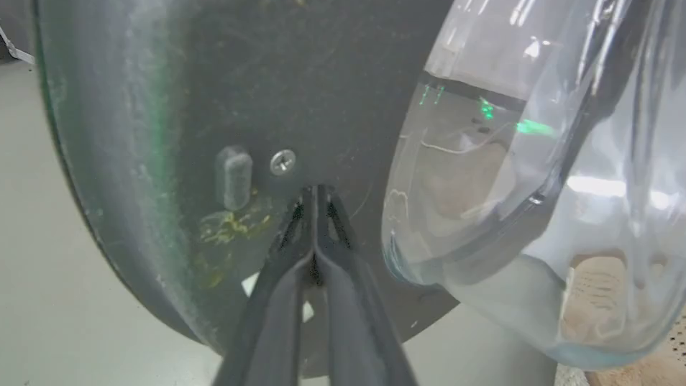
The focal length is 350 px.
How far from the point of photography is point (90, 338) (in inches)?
20.73

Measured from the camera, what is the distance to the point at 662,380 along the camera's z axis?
42.5 cm

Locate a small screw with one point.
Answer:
[282,162]

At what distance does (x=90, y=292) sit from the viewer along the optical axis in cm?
54.8

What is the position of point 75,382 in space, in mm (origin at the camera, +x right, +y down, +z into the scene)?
(-384, 273, 486)

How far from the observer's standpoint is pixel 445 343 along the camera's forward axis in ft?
1.91

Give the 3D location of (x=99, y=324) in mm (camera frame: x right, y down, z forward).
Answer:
(-384, 208, 538)

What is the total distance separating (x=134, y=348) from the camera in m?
0.52

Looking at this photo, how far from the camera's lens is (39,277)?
1.766 ft

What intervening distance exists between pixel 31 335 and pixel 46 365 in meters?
0.06

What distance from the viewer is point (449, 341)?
58.3cm

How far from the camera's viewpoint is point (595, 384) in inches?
17.16
